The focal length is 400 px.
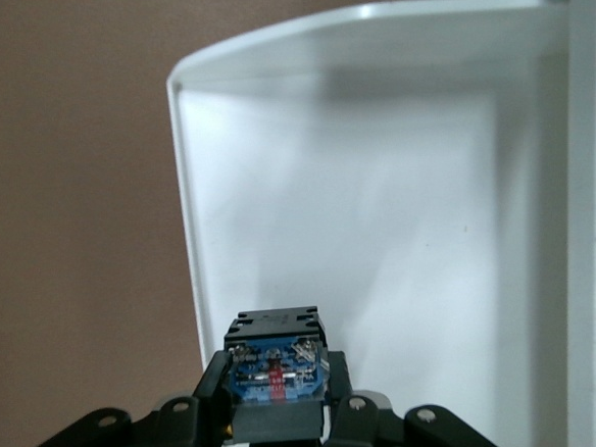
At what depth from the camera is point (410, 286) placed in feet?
0.654

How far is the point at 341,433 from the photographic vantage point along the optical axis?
0.096 m

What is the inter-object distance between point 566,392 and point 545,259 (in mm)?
76

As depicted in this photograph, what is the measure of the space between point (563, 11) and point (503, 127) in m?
0.054

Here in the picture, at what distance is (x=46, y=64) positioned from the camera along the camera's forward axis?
0.254m

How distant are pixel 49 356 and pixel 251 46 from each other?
0.835 ft

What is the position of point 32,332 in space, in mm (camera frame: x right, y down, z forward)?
(-185, 76, 274)

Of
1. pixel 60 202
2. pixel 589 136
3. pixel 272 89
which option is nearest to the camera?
pixel 589 136

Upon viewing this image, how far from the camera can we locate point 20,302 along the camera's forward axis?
0.271 m

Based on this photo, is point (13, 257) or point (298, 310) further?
point (13, 257)

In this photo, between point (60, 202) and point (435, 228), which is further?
point (60, 202)

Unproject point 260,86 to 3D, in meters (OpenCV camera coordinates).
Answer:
(-0.017, -0.063, 0.183)

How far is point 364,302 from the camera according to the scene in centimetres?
20.0

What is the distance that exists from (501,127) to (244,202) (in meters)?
0.130

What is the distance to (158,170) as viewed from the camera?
0.266 meters

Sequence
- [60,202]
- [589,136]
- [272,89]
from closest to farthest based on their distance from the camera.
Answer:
1. [589,136]
2. [272,89]
3. [60,202]

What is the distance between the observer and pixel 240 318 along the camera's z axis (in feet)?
0.510

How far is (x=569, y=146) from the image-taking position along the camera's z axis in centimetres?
15.1

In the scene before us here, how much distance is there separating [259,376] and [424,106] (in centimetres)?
14.1

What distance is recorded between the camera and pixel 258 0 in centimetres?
25.6

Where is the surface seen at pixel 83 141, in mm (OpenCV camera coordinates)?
(-141, -54, 261)

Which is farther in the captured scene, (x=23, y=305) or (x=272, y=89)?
(x=23, y=305)

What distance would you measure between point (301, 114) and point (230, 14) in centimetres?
11.9
